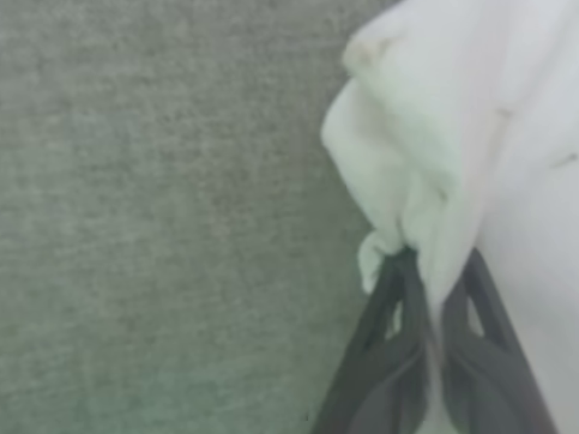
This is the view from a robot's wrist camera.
camera depth of the point at (290, 163): 99 mm.
the point at (240, 199) z-depth: 100 mm.
Euclidean the point at (109, 44)–the point at (240, 199): 30 mm.
the point at (312, 263) z distance from camera: 100 mm.
distance from the point at (290, 163) to the point at (213, 392): 40 mm.
the point at (213, 392) depth value: 103 mm.
